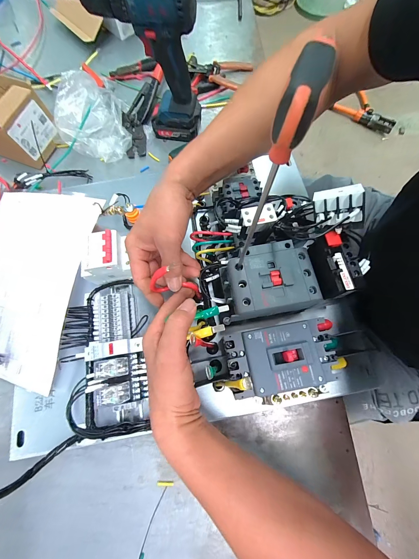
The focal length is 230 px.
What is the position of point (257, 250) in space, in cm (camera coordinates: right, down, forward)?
(5.5, -3.4, 26.3)

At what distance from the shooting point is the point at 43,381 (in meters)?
0.32

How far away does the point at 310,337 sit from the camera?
0.907 ft

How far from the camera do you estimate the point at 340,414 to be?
0.32m

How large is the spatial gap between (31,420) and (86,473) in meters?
0.10

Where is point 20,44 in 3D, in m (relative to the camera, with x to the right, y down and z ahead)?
(-0.470, -0.584, 0.569)

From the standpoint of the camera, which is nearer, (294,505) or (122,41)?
(294,505)

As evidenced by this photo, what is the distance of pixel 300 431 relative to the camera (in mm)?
313

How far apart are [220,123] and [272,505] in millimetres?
383

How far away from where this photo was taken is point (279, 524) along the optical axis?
0.19m

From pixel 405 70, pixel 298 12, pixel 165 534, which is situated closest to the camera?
pixel 405 70

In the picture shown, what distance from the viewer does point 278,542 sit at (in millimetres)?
179

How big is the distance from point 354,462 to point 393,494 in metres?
0.82

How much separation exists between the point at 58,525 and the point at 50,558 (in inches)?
1.27

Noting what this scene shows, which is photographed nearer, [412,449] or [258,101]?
[258,101]

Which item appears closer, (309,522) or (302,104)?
(302,104)

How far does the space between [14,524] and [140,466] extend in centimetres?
16.9

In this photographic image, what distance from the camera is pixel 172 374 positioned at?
0.701 feet

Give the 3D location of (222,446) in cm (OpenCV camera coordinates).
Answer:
(1.3, 16.2, 22.2)

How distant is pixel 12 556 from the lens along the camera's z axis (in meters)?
0.28

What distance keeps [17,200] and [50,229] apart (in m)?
0.09

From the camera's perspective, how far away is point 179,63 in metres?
0.37

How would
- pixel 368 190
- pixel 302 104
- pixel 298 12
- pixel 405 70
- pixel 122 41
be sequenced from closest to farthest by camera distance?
pixel 302 104, pixel 405 70, pixel 368 190, pixel 122 41, pixel 298 12
